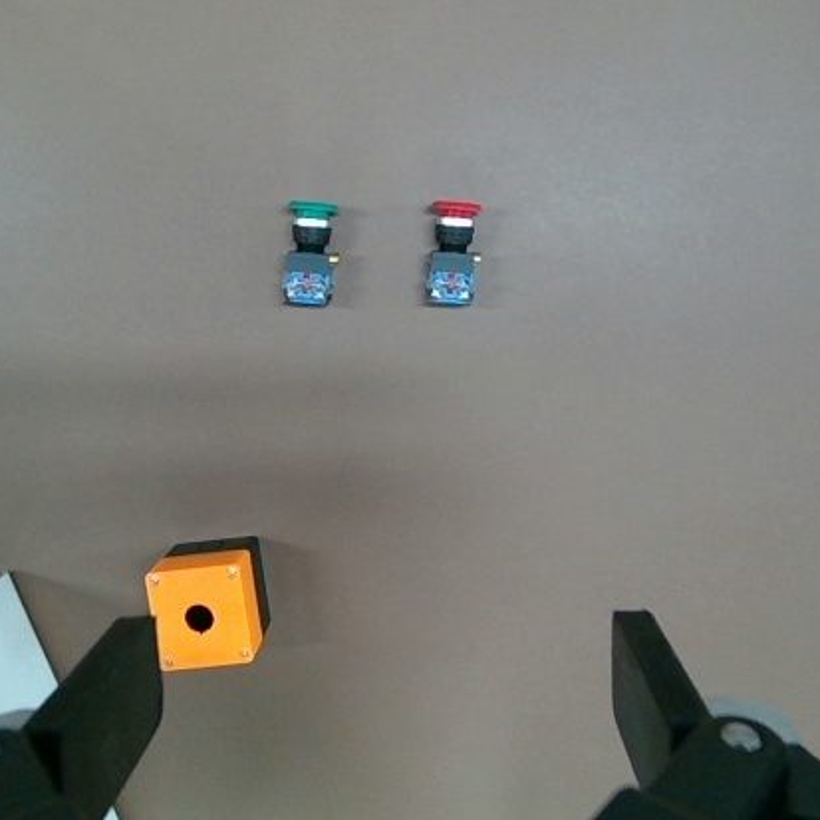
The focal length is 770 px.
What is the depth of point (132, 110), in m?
0.598
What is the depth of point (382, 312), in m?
0.615
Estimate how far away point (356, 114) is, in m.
0.597
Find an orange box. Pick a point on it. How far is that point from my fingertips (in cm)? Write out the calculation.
Where the fingertips would meet: pixel (387, 626), depth ~ 16.4 cm
Orange box: pixel (205, 590), depth ~ 57.7 cm
Forward = object depth - fingertip depth = 57.7 - 16.4 = 41.3 cm
Right of the fingertips ~ -16.4 cm
Down from the fingertips ~ 12.4 cm
Distance = sqrt(forward**2 + right**2 + down**2) = sqrt(41.3**2 + (-16.4)**2 + 12.4**2) = 46.1 cm
